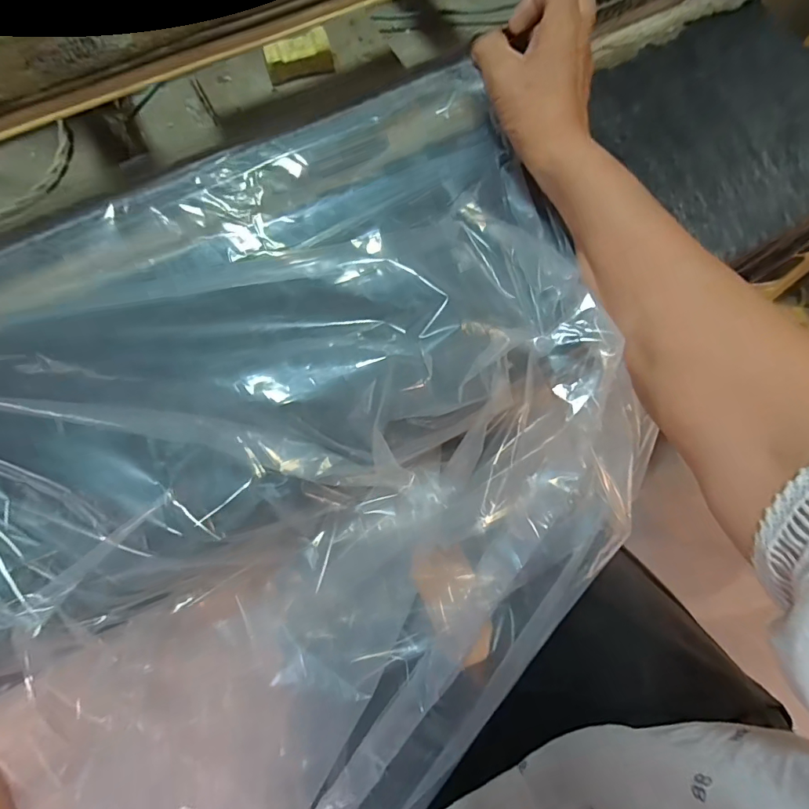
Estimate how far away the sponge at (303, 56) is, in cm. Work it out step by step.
Edges: (265, 66), (331, 47)
True size ≈ 5.0 cm
Size in pixels = √((331 − 265)² + (66 − 47)²) = 69 px
Focal length ≈ 450 px
Distance = focal length × true size ÷ size in pixels = 450 × 5.0 ÷ 69 = 32.6 cm
